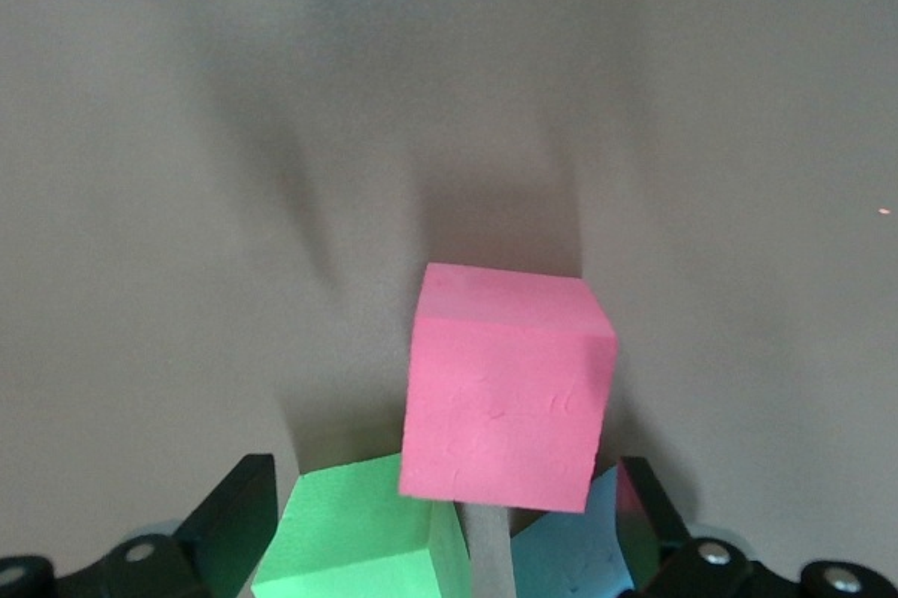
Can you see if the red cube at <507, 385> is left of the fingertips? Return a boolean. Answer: False
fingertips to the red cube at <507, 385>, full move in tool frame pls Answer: Right by 1.8 cm, up by 2.9 cm, forward by 0.6 cm
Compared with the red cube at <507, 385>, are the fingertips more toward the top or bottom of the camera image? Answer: Bottom
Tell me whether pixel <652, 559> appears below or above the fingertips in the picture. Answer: Below
